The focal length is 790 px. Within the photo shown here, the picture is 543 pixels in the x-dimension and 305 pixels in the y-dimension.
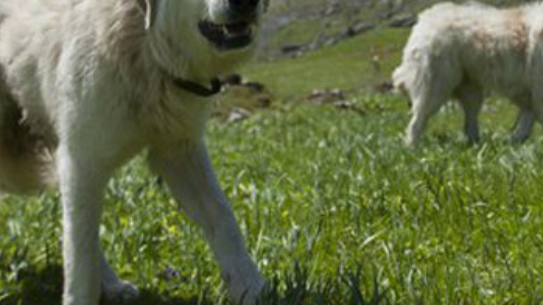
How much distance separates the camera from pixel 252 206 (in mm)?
6041

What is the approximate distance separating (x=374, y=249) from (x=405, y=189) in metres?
1.39

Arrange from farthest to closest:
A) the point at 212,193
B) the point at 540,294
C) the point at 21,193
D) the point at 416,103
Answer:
the point at 416,103 > the point at 21,193 > the point at 212,193 > the point at 540,294

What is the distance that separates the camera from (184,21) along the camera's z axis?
12.4 ft

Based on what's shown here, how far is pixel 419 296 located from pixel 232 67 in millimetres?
1434

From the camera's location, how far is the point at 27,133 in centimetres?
538

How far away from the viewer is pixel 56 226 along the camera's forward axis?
6.47 metres

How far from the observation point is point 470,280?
3914 millimetres

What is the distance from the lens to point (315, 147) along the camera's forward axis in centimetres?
1018

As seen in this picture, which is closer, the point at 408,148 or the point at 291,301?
the point at 291,301

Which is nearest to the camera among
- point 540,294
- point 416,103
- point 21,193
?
point 540,294

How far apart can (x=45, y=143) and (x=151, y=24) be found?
180cm

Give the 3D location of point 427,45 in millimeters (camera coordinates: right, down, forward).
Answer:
(2440, -1671, 12372)

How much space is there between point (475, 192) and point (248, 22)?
270 cm

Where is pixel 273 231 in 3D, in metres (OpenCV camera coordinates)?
(0.01, 0.54, 5.48)

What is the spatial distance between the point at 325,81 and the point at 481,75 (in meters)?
25.2

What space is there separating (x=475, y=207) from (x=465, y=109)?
24.7 feet

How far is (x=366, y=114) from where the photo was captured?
755 inches

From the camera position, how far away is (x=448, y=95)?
1244 cm

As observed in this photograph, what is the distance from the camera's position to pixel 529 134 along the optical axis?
12392 millimetres

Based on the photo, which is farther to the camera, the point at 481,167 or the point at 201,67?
the point at 481,167

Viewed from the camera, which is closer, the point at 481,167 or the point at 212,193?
the point at 212,193

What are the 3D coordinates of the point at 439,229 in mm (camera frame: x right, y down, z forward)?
(1075, 492, 5077)
